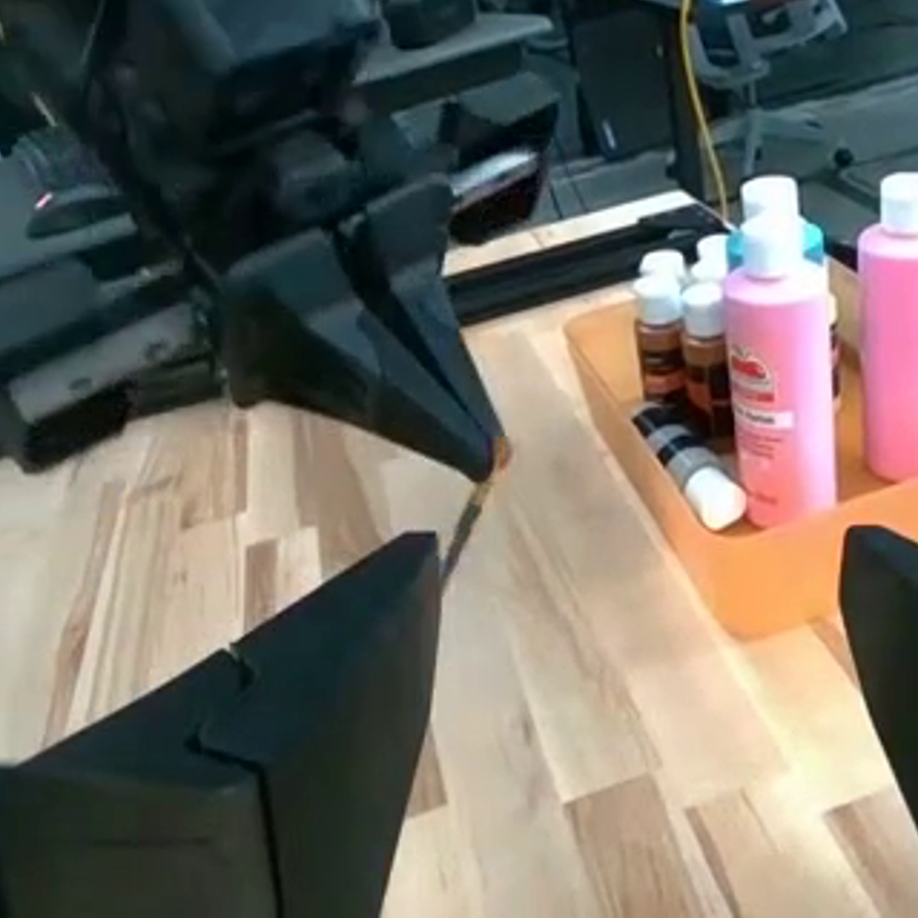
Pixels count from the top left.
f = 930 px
(1) How far does the hand have to reach forward to get level with the pink bottle at pixel (910, 248)? (Unit: centimetres)
Solution: 34.1 cm.
(2) Checking alignment with the pink bottle at pixel (910, 248): does the arm go left or right?
Solution: Right.
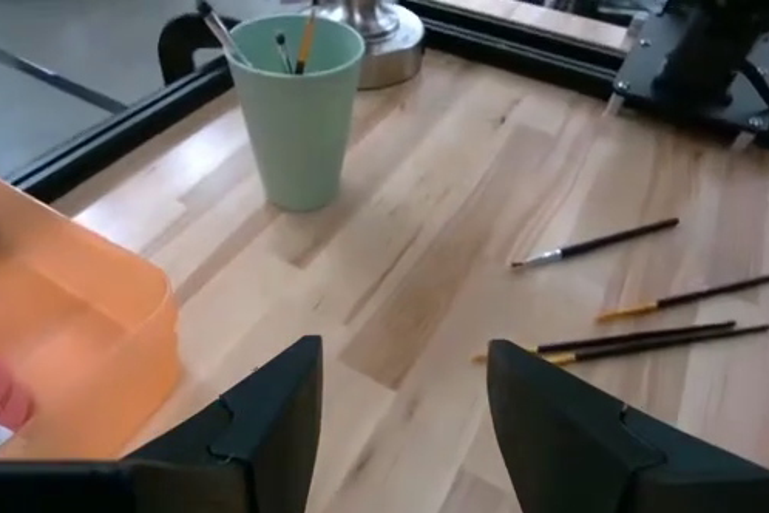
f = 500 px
(3) How far does the hand have to reach forward to get level with the pale green cup? (Unit: centimetres)
Solution: 20.0 cm.
(4) Checking alignment with the pale green cup: does the arm go left or right?
Solution: Left.
